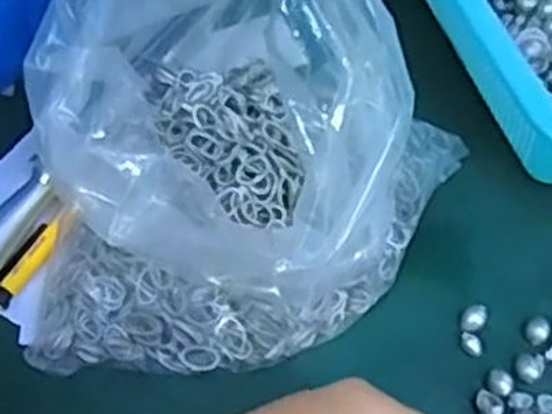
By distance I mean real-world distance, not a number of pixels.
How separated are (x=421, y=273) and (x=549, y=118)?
8.2cm

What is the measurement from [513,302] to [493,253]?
0.076ft

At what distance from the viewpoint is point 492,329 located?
371mm

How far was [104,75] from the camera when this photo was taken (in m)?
0.358

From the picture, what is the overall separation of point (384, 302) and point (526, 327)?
61 millimetres

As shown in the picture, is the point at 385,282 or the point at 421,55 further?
the point at 421,55

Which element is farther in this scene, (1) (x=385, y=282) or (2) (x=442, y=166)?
(2) (x=442, y=166)

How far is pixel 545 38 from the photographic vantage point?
1.408 ft

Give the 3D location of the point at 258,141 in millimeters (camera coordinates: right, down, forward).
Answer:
(-7, -27, 356)

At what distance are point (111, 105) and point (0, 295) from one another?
0.091m

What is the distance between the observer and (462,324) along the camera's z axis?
0.370 metres

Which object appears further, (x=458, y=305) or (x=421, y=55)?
(x=421, y=55)

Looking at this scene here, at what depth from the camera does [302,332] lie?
13.85 inches

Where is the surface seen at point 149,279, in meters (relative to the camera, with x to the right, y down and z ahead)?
(-0.050, 0.029, 0.346)

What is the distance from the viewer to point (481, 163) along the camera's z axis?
408 mm

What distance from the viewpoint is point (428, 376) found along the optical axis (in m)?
0.362

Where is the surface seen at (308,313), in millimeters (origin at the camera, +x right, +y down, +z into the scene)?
(13, 43, 350)

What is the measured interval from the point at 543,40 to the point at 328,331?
183 millimetres

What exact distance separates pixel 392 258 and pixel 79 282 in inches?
5.14

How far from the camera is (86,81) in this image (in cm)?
35.4

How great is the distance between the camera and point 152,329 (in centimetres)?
34.7
